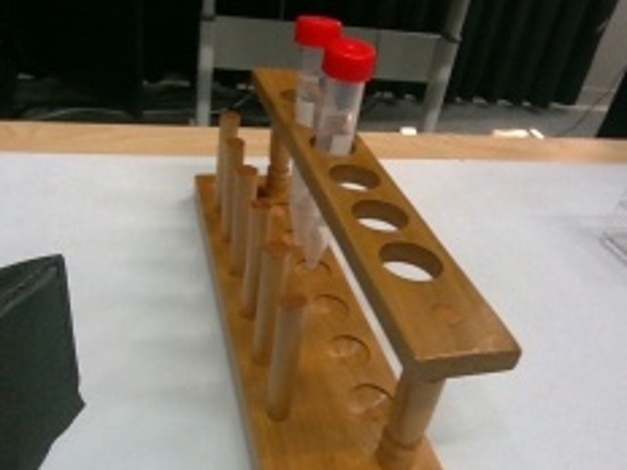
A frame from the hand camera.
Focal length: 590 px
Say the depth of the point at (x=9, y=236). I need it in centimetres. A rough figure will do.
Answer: I'd say 32 cm.
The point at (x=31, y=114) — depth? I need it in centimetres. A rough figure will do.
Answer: That's 182 cm.
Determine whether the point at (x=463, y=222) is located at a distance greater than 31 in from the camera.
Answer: Nope
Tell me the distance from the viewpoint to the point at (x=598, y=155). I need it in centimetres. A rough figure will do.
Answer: 62 cm or so.
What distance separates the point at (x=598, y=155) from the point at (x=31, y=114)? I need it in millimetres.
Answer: Straight line: 1704 mm.
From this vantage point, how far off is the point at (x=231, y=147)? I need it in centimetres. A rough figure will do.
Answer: Roughly 29 cm from the viewpoint.
